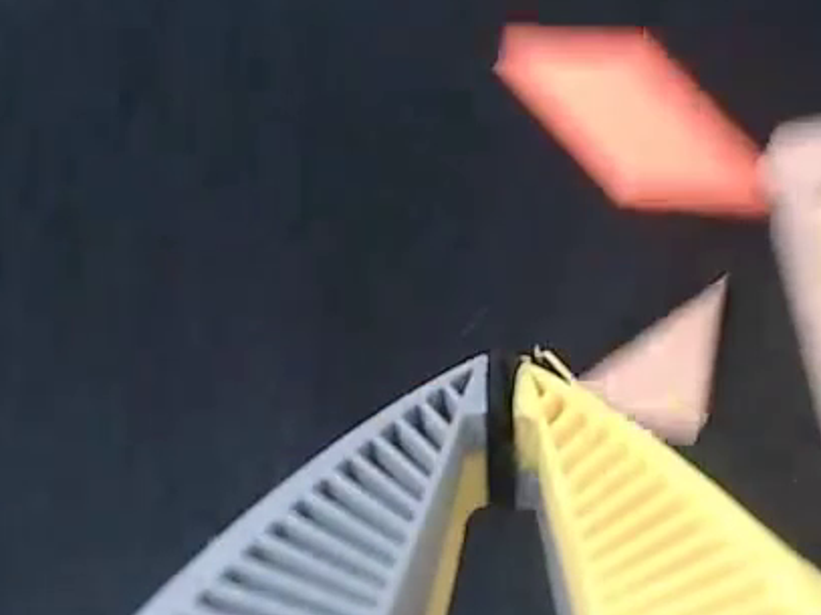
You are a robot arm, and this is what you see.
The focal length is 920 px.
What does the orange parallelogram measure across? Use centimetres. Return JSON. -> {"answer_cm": 3.3}
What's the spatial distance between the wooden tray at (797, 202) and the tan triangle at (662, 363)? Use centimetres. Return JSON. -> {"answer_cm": 4.7}
